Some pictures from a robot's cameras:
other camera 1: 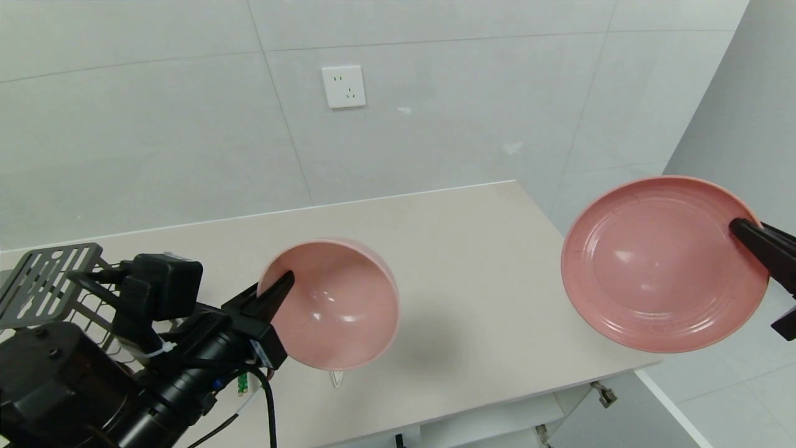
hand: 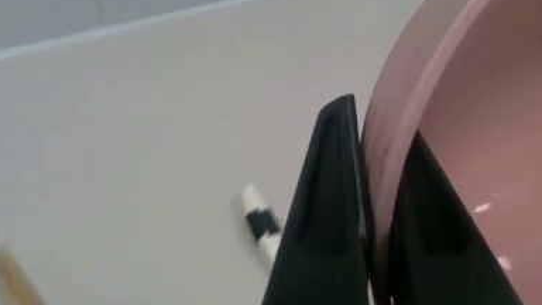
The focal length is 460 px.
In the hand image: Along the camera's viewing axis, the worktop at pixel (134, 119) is 50 centimetres out.
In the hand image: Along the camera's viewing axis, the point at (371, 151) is 9 centimetres out.
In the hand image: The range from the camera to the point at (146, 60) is 57 centimetres.
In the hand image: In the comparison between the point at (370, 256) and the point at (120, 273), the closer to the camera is the point at (370, 256).
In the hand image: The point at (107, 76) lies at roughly 55 centimetres from the camera.
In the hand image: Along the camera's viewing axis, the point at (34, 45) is 59 centimetres out.
